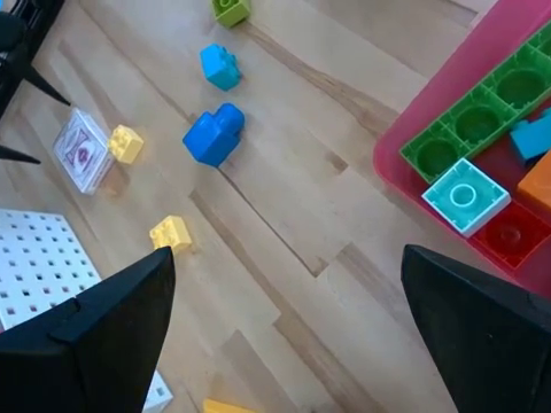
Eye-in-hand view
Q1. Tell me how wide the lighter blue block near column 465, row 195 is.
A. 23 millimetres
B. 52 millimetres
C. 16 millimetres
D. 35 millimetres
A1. D. 35 millimetres

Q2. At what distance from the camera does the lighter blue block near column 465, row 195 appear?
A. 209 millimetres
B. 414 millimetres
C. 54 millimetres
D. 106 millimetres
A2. A. 209 millimetres

